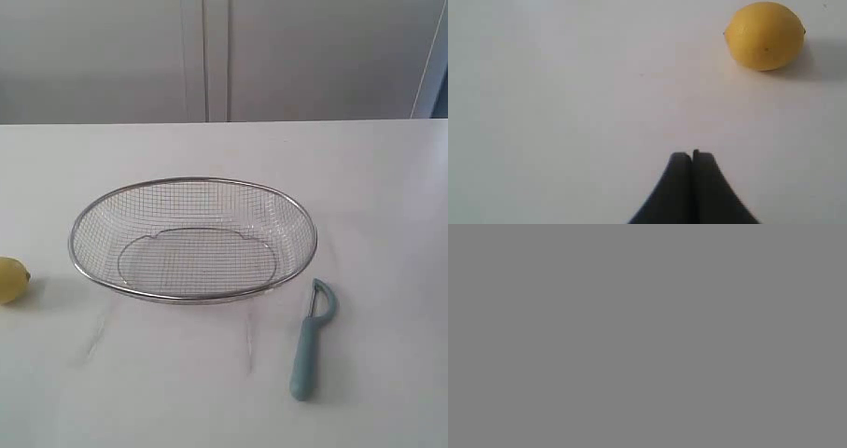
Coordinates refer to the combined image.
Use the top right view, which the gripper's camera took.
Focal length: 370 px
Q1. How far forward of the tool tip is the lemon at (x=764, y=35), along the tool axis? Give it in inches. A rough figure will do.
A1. roughly 7in

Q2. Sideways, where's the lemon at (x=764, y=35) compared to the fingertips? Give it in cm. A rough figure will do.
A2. right 6cm

